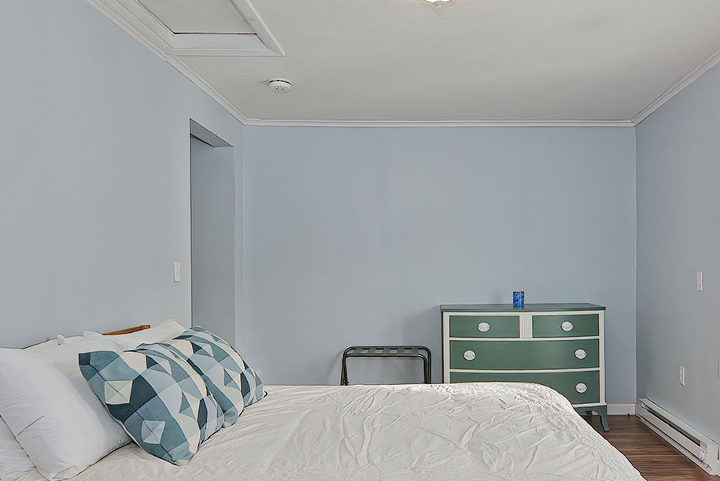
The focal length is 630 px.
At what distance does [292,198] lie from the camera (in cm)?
532

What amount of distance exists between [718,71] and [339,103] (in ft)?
8.37

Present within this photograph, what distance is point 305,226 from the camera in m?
5.30

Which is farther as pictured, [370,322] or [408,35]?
[370,322]

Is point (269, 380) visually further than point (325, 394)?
Yes

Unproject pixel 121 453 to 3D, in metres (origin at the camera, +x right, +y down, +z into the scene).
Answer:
(-0.76, 0.69, 2.12)

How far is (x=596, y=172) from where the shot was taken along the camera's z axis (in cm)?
509

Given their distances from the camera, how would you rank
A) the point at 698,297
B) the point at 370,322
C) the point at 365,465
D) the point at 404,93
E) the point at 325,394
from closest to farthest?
the point at 365,465 → the point at 325,394 → the point at 698,297 → the point at 404,93 → the point at 370,322

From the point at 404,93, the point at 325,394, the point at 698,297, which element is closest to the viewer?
the point at 325,394

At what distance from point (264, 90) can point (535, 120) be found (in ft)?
7.19

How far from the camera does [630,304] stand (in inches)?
198

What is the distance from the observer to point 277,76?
4.10 m

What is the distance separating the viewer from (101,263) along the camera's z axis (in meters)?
2.97

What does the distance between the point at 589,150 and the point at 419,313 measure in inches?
77.9

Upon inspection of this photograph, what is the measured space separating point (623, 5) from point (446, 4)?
2.71 ft

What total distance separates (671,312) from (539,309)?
941mm

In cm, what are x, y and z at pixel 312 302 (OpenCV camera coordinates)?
(-37, 52, 527)

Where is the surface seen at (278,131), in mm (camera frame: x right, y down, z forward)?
(-646, -902, 5346)

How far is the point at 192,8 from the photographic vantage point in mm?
3157

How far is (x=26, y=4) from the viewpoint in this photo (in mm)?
2511

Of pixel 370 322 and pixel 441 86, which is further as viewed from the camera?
pixel 370 322

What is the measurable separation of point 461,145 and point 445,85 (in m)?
1.06

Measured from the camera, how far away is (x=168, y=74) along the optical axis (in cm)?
375
